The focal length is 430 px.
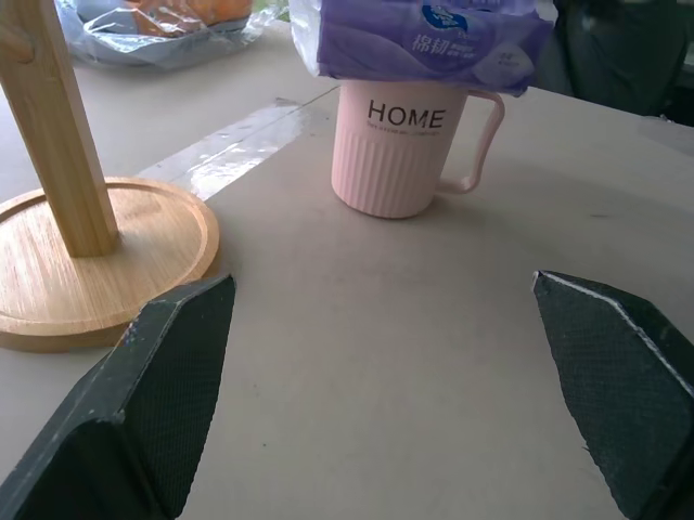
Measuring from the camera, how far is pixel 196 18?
458 millimetres

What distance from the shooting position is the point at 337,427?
0.178 m

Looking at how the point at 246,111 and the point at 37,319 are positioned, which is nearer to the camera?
the point at 37,319

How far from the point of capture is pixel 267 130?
0.377 meters

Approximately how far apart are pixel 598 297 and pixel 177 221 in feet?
0.747

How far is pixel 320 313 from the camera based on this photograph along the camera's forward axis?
0.223 meters

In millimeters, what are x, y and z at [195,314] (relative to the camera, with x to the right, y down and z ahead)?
(-27, 9, 76)

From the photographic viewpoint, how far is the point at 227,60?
0.494m

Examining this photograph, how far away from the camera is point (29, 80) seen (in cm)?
16.1

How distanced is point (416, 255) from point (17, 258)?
215mm

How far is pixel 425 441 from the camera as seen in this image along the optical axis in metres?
0.178

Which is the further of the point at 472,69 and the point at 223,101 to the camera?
the point at 223,101

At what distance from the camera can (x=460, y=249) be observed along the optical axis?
0.278 m

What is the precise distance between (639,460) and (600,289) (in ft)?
0.096

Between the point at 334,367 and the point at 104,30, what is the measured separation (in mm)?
396

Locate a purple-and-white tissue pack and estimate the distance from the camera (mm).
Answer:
[423,37], 200 mm

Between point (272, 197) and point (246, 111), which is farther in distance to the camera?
point (246, 111)

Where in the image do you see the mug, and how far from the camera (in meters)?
(400,146), 0.255 meters

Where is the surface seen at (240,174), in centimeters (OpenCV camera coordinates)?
(-8.0, -6.5, 31.6)
